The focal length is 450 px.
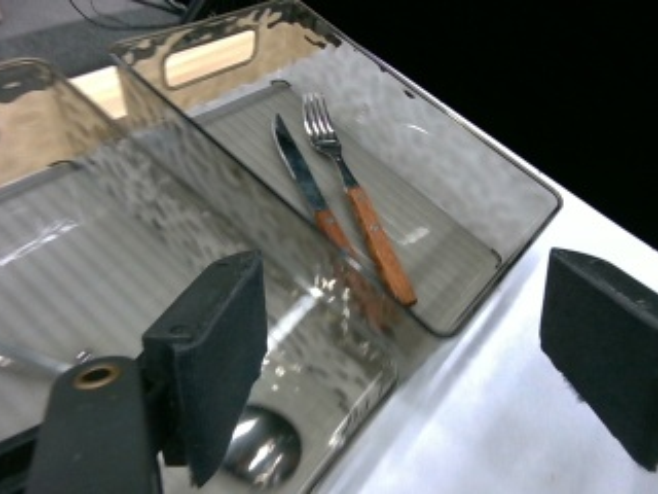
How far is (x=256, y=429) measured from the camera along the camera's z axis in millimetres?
233

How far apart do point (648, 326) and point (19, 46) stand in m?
1.626

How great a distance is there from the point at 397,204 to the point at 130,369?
303 millimetres

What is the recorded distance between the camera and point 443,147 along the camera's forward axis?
330 mm

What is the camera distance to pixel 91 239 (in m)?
0.286

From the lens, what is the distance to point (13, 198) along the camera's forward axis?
29.1cm

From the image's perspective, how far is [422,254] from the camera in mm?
330

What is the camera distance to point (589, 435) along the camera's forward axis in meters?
0.272

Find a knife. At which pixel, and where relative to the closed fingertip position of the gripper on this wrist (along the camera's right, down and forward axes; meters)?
(307, 186), offset (-0.035, -0.053, 0.225)

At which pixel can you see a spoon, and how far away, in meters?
[262, 449], 0.227 meters

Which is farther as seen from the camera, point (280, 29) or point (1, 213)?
point (280, 29)

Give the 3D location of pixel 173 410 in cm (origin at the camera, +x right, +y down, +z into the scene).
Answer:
(-2.3, 2.5, 6.9)

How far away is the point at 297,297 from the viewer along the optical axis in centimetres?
28.2

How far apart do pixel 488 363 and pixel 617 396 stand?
22.7cm

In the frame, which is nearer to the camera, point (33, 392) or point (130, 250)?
point (33, 392)

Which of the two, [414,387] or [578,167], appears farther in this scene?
[578,167]

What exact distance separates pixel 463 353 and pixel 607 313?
8.88 inches

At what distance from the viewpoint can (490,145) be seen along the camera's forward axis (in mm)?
301

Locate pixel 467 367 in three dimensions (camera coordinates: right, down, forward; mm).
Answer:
(91, 78, 284)
